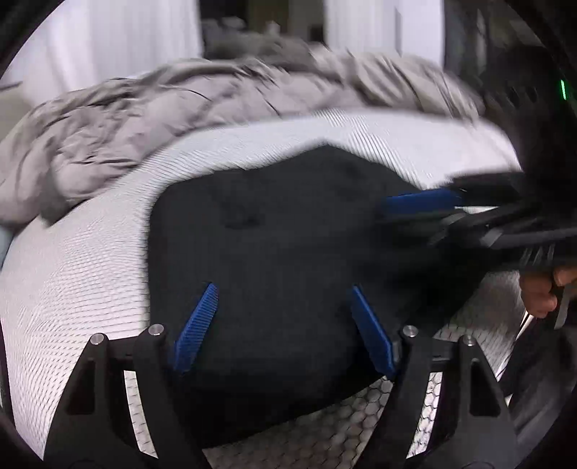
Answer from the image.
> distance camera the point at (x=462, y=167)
approximately 37.1 centimetres
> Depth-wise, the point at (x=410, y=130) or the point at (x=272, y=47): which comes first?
the point at (x=410, y=130)
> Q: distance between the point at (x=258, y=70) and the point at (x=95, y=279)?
approximately 71.6 centimetres
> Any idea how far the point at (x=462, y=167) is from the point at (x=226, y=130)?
approximately 61.0 centimetres
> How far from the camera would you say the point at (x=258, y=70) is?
approximately 59.1 centimetres
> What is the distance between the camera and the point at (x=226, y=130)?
approximately 55.9 centimetres
